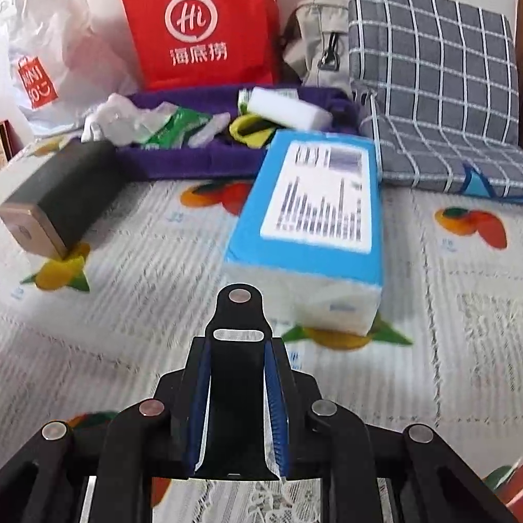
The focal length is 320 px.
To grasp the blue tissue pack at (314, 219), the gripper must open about 8.7 cm.
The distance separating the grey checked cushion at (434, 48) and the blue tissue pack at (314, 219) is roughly 35.1 cm.
